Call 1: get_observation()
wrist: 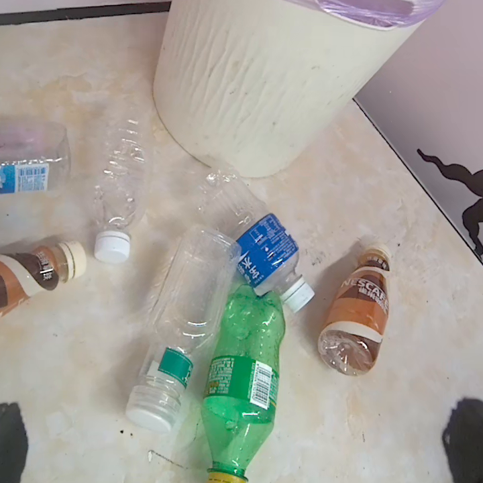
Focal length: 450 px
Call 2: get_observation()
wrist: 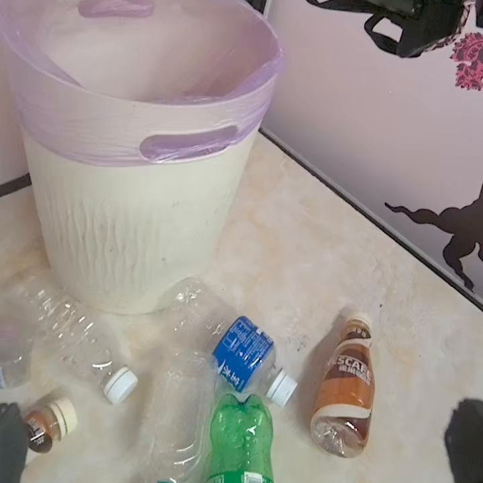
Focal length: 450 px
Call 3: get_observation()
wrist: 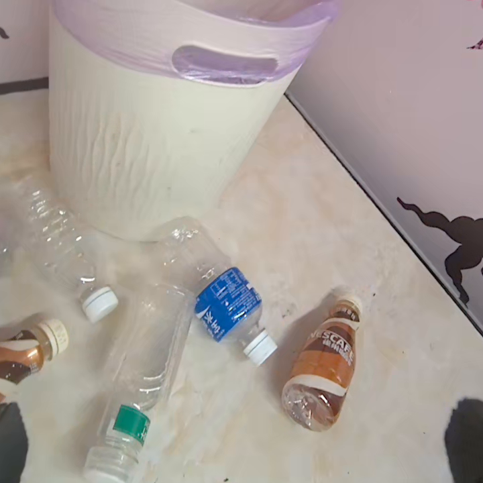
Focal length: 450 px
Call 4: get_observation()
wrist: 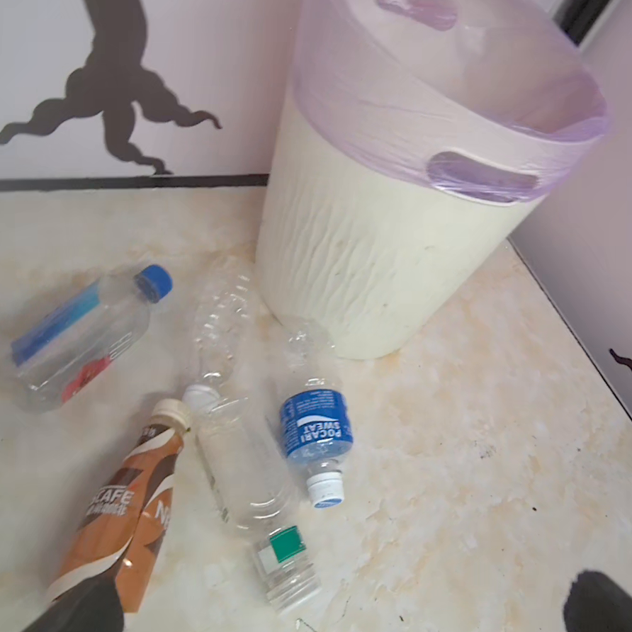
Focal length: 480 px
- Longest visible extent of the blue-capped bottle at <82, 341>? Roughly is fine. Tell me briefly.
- Around 15cm, longest side.
